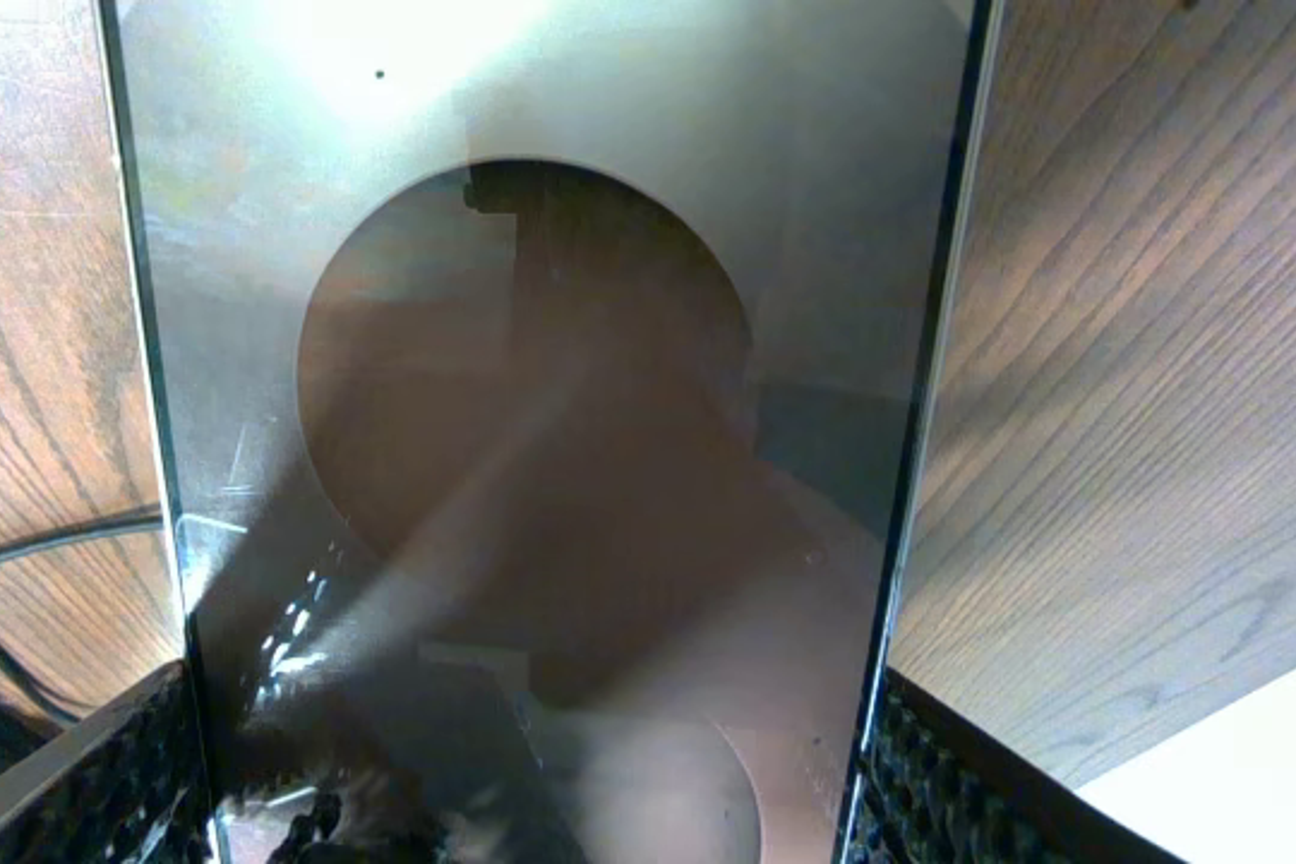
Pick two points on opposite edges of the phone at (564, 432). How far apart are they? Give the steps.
Physical span ~ 8.2 cm
Edges: (157, 432), (922, 432)
Span in the image = 922 - 157 = 765 px
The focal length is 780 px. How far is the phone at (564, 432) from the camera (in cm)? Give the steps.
Distance = focal length * physical span / span in the image = 780 * 8.2 / 765 = 8.4 cm
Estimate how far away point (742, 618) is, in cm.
8.9
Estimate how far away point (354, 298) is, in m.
0.080
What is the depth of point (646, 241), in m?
0.077
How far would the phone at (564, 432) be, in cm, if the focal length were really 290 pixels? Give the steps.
Distance = focal length * physical span / span in the image = 290 * 8.2 / 765 = 3.1 cm
